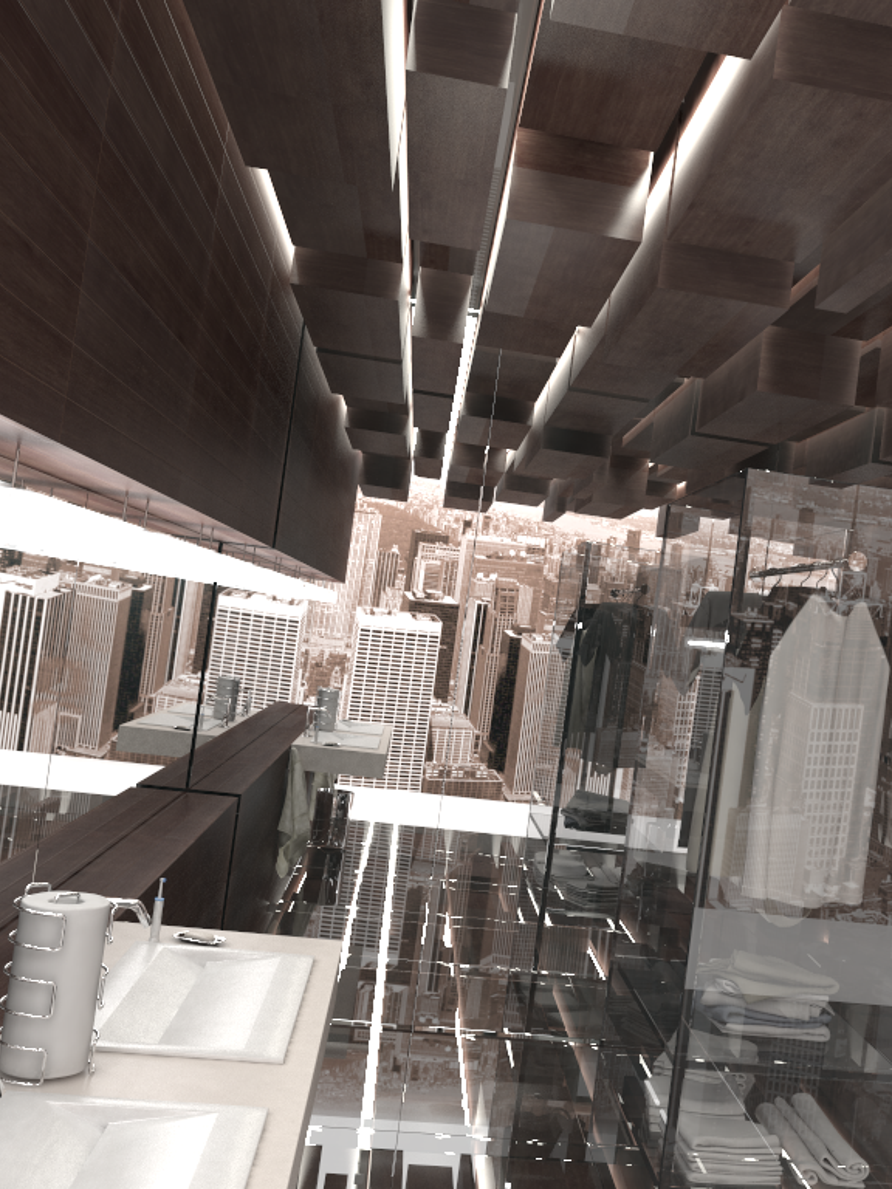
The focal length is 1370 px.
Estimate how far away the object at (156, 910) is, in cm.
283.0
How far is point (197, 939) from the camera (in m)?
2.865
